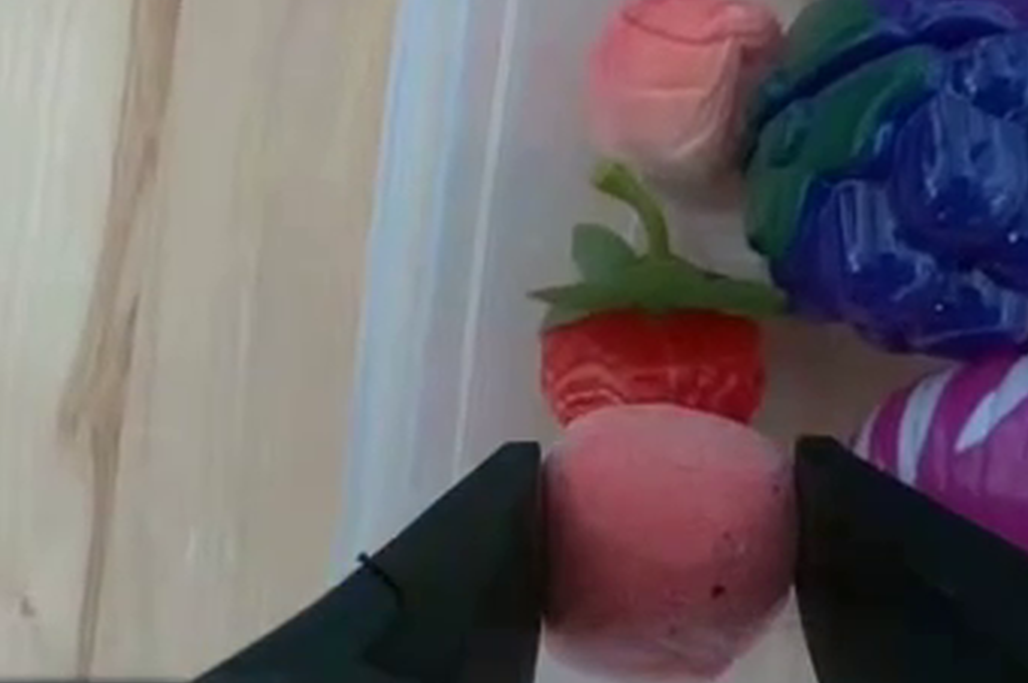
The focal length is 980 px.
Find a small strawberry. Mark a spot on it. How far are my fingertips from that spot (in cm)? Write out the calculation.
Where the fingertips would meet: at (663, 479), depth ≈ 10.9 cm
Small strawberry: at (648, 339), depth ≈ 12.5 cm
Forward = object depth - fingertip depth = 12.5 - 10.9 = 1.6 cm
Right of the fingertips ≈ 0.0 cm
Down from the fingertips ≈ -1.5 cm
Total distance = √(forward² + right² + down²) = √(1.6² + 0.0² + (-1.5)²) = 2.2 cm
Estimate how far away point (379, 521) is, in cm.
16.6
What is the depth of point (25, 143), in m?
0.185
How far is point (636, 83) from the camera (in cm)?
13.3
